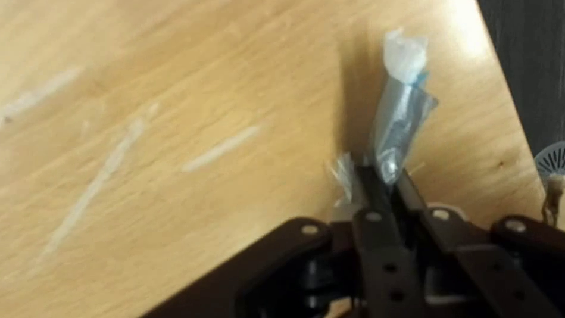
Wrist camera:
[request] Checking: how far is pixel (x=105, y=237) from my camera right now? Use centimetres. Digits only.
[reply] 18.3
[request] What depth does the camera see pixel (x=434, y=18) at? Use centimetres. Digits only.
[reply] 16.9
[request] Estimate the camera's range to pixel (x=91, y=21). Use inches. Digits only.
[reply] 6.3
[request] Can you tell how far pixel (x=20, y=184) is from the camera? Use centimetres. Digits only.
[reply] 17.3
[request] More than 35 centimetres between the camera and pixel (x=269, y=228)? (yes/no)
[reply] No
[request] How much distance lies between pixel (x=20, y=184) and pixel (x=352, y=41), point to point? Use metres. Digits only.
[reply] 0.137
